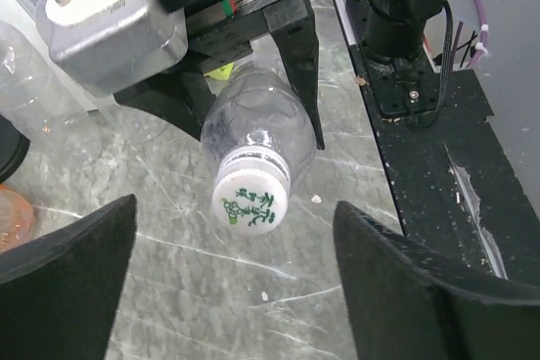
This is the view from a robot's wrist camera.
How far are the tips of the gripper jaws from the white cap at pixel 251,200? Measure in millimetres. about 10mm
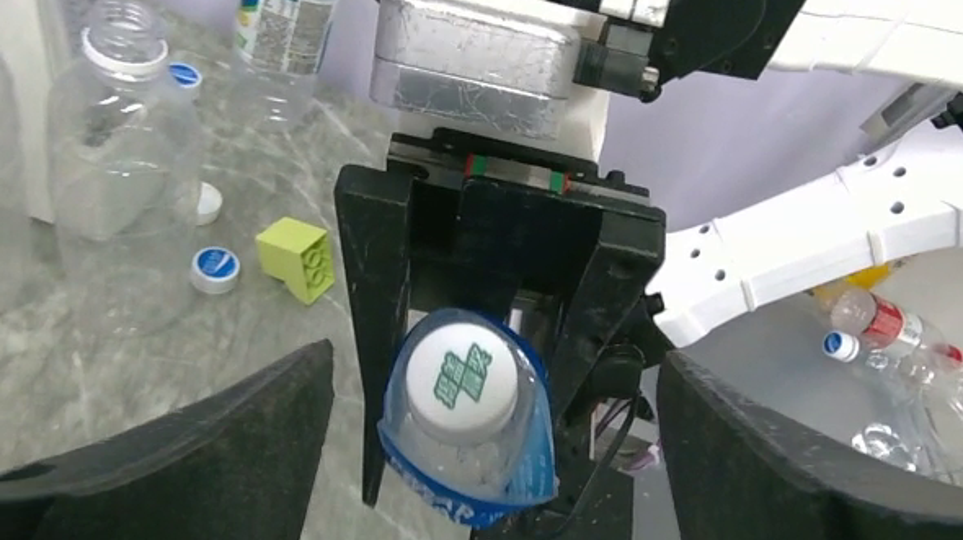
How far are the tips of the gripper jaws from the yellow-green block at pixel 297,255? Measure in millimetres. about 323mm
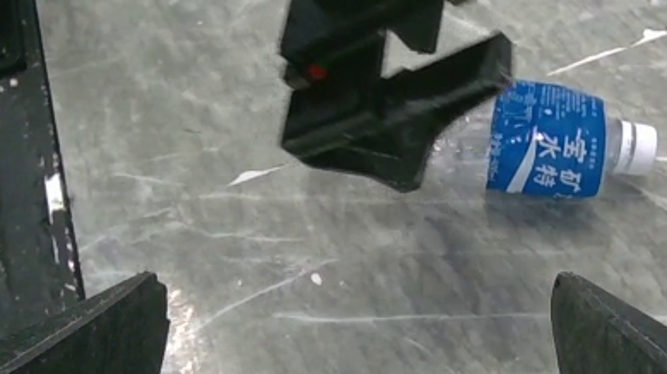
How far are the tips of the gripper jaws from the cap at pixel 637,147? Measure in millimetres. about 286mm
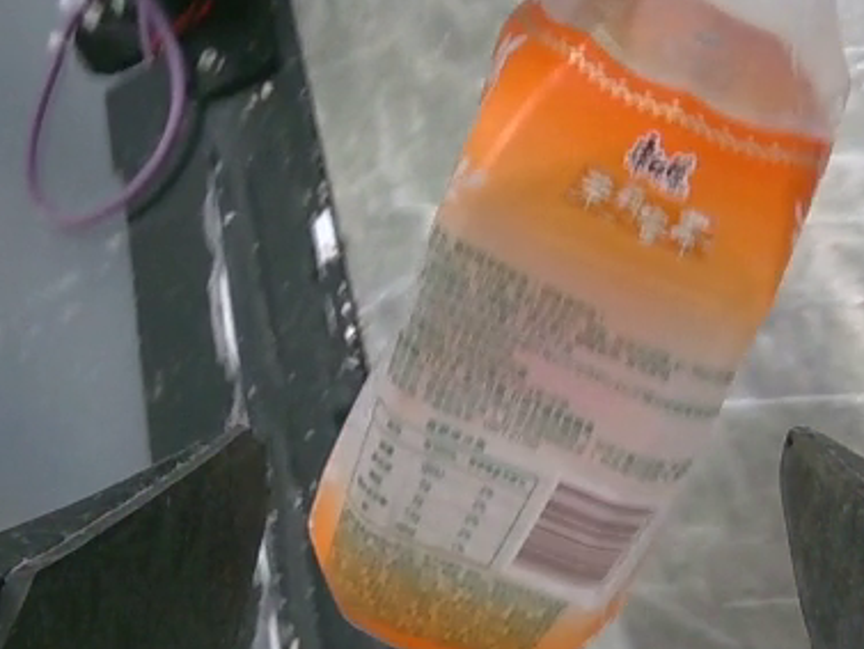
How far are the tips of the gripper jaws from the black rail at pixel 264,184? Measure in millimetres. about 370mm
